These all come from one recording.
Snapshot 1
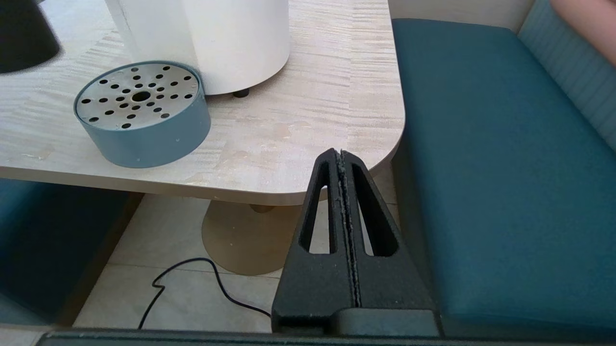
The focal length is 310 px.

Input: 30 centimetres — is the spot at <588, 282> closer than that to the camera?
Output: No.
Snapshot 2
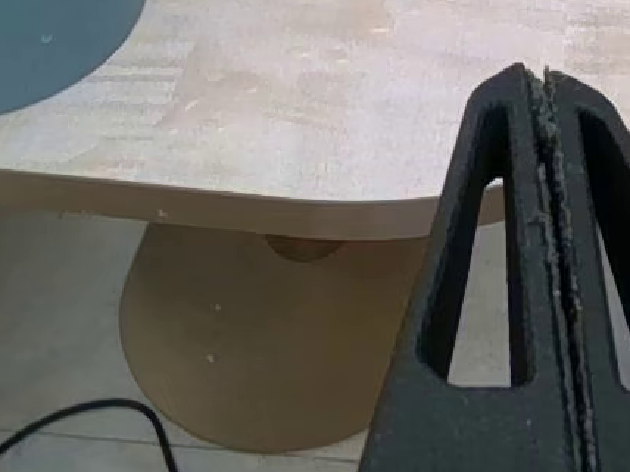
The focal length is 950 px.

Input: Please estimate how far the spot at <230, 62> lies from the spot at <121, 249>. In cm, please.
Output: Roughly 87.9 centimetres in a straight line.
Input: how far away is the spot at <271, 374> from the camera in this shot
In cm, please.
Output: Maybe 107.6 centimetres.
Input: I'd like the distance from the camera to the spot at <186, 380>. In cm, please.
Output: It's 108.2 centimetres away.
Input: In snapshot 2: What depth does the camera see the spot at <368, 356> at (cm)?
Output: It's roughly 106.9 centimetres from the lens.
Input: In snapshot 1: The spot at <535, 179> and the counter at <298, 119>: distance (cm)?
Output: Around 56.8 centimetres.
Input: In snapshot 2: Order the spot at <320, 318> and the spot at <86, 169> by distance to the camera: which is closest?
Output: The spot at <86, 169> is closest.
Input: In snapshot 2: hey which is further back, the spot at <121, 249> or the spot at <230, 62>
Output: The spot at <121, 249> is the more distant one.
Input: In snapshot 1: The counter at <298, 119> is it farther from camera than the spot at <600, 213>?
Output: No.
